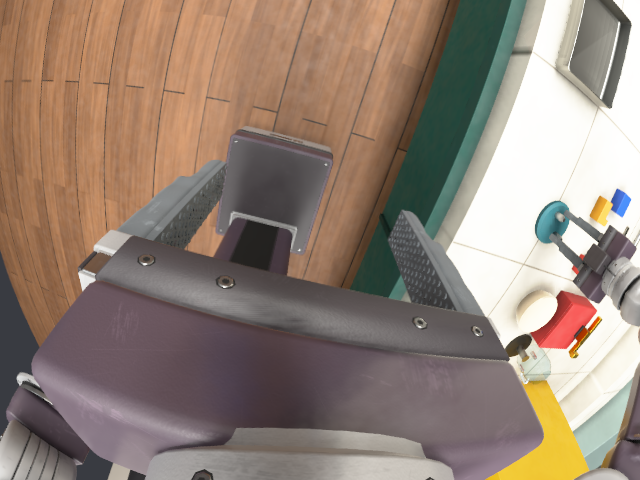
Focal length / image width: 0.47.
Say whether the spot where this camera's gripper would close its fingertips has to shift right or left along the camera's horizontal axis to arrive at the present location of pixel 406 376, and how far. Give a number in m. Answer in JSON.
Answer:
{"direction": "right", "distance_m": 0.023}

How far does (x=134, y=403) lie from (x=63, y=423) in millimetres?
427

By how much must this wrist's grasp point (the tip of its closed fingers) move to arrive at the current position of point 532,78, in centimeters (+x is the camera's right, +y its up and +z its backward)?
(33.5, 22.7, -15.5)

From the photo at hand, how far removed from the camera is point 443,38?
3.358 feet

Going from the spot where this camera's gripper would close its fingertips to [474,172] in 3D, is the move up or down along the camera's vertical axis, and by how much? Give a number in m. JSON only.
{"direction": "up", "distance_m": 0.091}

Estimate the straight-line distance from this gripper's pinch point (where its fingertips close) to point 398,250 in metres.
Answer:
0.060

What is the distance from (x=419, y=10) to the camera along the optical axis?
0.966 m

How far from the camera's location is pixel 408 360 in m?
0.061

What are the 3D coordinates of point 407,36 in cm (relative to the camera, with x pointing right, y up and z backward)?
(36.7, 85.4, -103.1)

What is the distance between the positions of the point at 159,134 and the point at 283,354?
148.8 centimetres

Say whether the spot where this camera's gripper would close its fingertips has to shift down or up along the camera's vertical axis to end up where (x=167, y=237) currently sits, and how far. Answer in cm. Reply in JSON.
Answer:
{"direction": "down", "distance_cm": 2.2}

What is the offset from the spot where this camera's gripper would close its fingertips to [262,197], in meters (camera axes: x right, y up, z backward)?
(-0.217, 0.141, -0.959)

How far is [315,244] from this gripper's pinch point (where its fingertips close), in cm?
134.8

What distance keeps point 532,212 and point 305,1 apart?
3.746 feet

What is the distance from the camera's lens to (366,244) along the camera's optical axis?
1.533 metres

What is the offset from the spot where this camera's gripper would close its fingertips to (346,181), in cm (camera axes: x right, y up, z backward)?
(12.7, 24.6, -118.1)

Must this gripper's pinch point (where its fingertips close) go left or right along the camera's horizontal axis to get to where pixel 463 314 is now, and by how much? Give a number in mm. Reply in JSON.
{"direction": "right", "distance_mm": 49}

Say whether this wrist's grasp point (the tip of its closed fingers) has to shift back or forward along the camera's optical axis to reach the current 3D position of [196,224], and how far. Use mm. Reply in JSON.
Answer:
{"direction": "back", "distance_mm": 48}

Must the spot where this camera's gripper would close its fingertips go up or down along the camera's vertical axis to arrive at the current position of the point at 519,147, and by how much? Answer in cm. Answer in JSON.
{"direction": "up", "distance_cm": 12.6}

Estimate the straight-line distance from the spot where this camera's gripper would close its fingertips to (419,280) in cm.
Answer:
8.1
